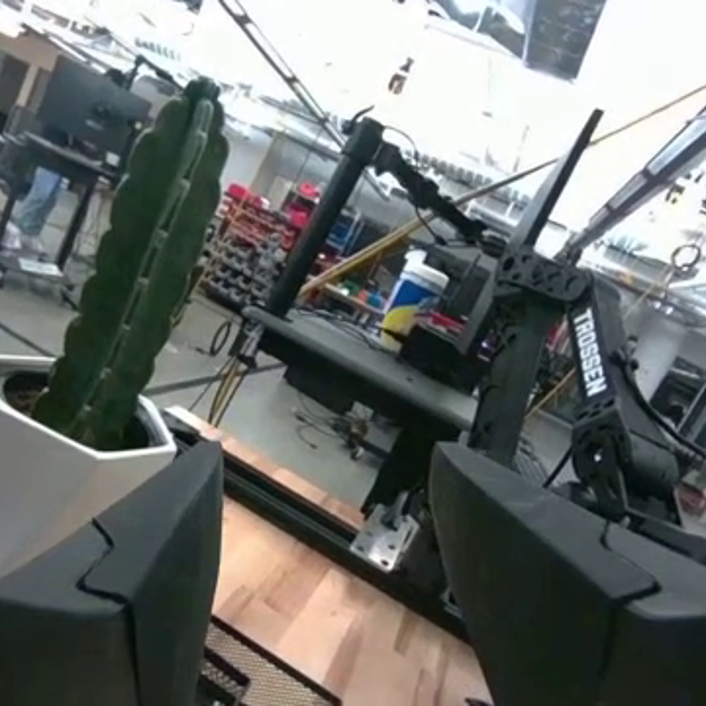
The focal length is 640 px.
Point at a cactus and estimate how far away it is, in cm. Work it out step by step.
Location: (163, 206)
Endpoints: (100, 244), (188, 278)
Apparent span = sqrt((188 - 100)^2 + (278 - 244)^2) = 94 px
True span: about 5.8 cm
Depth = focal length * true span / apparent span = 640 * 5.8 / 94 = 39.5 cm
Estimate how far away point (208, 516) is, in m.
0.088
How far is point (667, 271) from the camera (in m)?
4.070
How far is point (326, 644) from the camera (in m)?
0.543
